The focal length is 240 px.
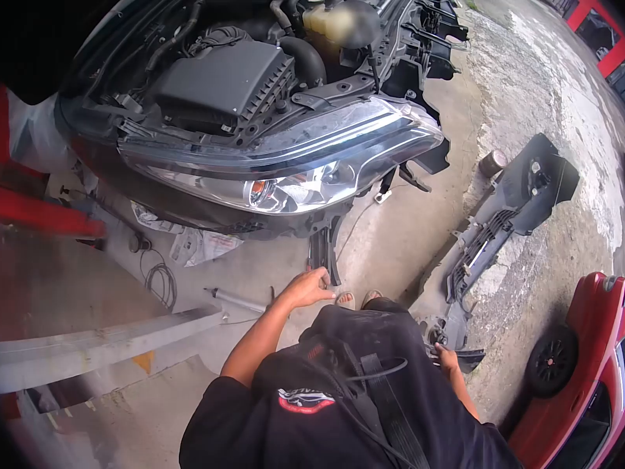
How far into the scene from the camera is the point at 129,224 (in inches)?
55.72

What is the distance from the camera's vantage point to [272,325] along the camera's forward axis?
1.504 feet

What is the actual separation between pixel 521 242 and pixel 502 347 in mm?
897

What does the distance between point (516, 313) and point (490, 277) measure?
46.5cm

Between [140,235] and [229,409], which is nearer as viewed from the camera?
[229,409]

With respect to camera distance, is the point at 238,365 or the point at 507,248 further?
the point at 507,248

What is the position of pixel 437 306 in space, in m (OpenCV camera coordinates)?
(0.766, 0.437, 1.272)

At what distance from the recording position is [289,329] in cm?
147.5

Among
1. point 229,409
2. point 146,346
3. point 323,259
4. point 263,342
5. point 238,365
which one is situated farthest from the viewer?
point 323,259

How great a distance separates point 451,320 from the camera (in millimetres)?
1313

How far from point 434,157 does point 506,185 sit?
1.386m

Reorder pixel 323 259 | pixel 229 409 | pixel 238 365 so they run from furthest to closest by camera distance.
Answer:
1. pixel 323 259
2. pixel 238 365
3. pixel 229 409

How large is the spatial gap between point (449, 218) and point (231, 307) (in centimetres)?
162.6

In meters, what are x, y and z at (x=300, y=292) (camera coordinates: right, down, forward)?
(-0.027, 0.128, 0.515)

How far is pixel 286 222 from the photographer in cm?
98.5

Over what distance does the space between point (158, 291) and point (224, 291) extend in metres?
0.631

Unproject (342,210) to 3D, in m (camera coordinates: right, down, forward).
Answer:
(0.136, -0.109, 1.069)

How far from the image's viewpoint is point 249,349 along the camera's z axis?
1.372ft

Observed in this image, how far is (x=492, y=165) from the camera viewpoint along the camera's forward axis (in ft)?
4.558

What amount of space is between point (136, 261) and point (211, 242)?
793 millimetres

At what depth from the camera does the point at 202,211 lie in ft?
1.837

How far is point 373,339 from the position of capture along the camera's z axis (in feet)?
1.312
